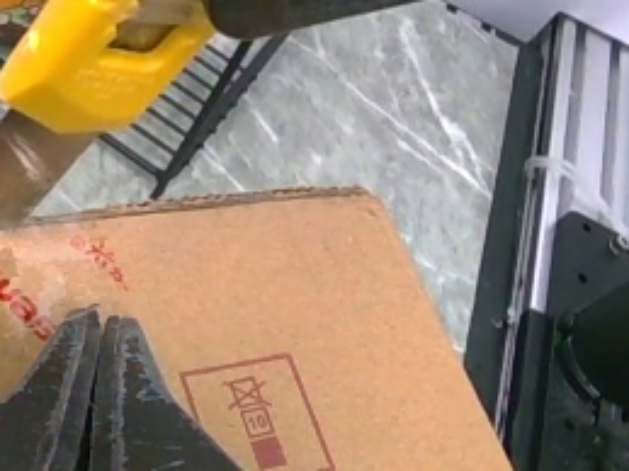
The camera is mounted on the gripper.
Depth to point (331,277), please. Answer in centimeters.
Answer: 17.8
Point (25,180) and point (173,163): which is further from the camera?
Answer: point (173,163)
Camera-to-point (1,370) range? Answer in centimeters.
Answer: 14.0
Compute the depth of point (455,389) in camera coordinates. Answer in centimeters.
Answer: 17.8
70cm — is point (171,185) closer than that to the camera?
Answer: yep
